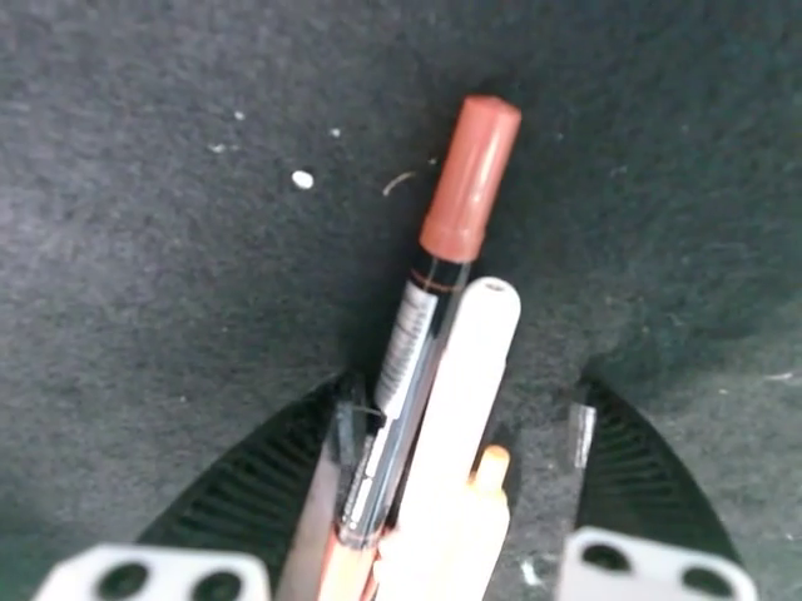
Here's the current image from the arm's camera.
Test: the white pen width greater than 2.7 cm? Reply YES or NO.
NO
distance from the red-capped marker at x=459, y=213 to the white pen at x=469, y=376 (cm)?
approx. 3.6 cm
